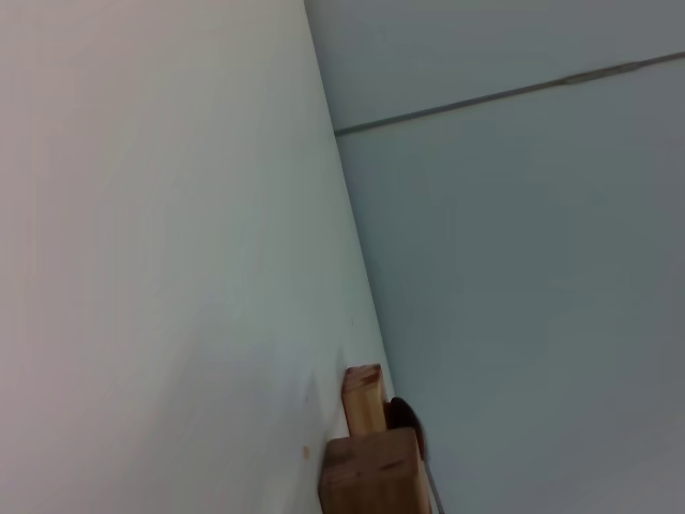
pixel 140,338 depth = 9.9 centimetres
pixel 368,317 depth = 45.7 centimetres
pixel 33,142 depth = 8.1 centimetres
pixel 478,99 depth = 46.9 centimetres
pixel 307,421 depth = 19.8 centimetres
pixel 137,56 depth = 12.1 centimetres
